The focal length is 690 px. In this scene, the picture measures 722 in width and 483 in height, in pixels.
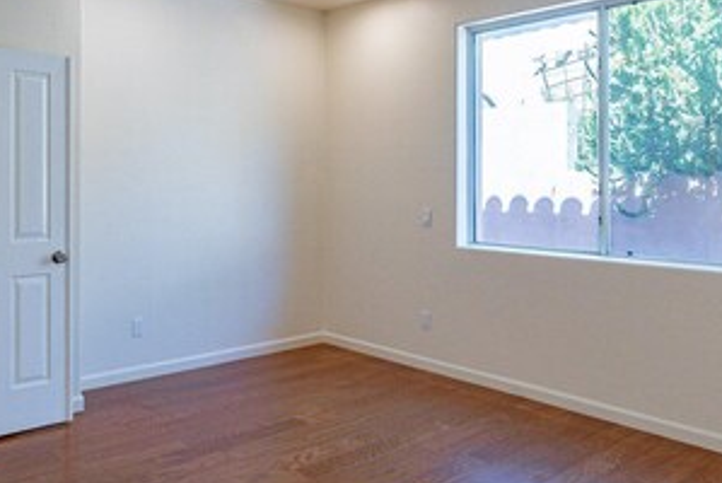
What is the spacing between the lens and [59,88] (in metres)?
3.66

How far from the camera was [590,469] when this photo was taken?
3.66 m

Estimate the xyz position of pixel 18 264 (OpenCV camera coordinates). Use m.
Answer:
(-1.90, 0.13, 3.58)

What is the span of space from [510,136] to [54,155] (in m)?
2.97

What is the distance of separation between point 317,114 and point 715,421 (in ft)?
11.0

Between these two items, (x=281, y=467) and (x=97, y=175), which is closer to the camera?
(x=281, y=467)

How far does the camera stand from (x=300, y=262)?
18.7 ft

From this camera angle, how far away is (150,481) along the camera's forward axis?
3.19 meters

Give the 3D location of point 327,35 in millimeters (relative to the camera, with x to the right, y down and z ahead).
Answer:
(-302, -1731, 5675)

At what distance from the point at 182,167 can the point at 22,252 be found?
1.46m

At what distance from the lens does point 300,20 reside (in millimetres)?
5483

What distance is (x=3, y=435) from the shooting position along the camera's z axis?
3571 mm

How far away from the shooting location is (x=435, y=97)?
499 centimetres

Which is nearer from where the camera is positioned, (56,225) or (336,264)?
(56,225)

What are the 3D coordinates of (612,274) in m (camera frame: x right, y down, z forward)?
(1.38, 0.16, 4.30)

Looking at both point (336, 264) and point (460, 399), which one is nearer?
point (460, 399)

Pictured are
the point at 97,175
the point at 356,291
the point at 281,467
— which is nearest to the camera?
the point at 281,467

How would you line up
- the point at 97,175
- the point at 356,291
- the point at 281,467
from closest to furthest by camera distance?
the point at 281,467, the point at 97,175, the point at 356,291

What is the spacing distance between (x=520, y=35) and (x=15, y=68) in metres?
3.22

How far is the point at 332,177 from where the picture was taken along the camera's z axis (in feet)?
18.9

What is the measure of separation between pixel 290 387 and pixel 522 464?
1597 millimetres

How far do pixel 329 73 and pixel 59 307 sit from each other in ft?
9.81

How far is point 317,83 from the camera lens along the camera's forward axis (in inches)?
223
